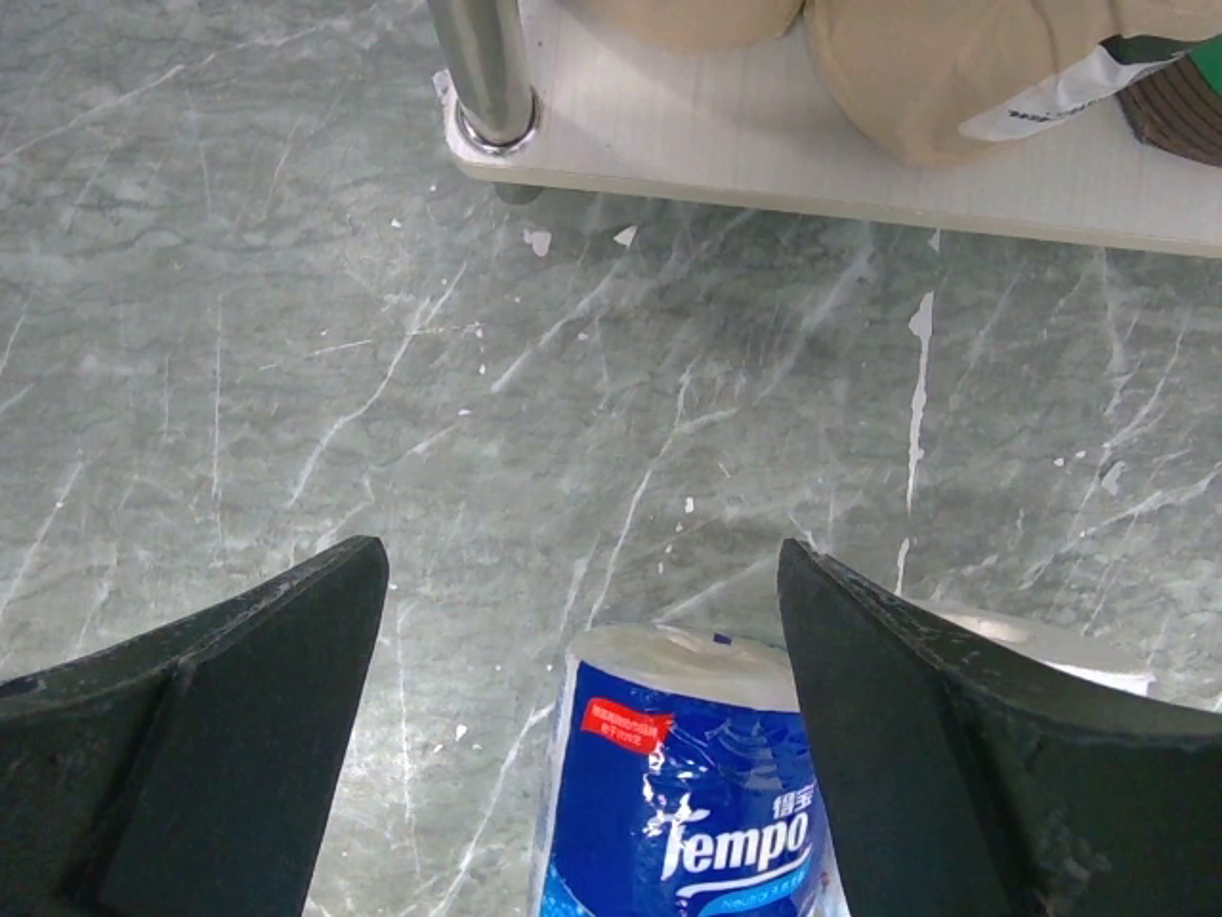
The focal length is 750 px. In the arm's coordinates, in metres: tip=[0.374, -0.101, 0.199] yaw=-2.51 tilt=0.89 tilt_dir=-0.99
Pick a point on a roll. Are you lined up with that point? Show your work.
Roll: pixel (680, 793)
Going straight down, the gripper lands at: (593, 511)
Offset right in the image ≈ 0.025 m
Offset up in the image ≈ -0.085 m
Image right, in the arm's axes = (cos(yaw), sin(yaw)) = (cos(-2.51), sin(-2.51)) = (-0.807, -0.590)
Image up, in the arm's axes = (-sin(yaw), cos(yaw)) = (0.590, -0.807)
Move = offset right × image right + offset up × image up = 0.025 × (-0.807, -0.590) + (-0.085) × (0.590, -0.807) = (-0.070, 0.054) m
New position = tip + move = (0.374, -0.101) + (-0.070, 0.054) = (0.304, -0.047) m
Length of the move = √((-0.070)² + 0.054²) = 0.088 m
Lined up (within 0.02 m)? 0.088 ≥ 0.02, so no
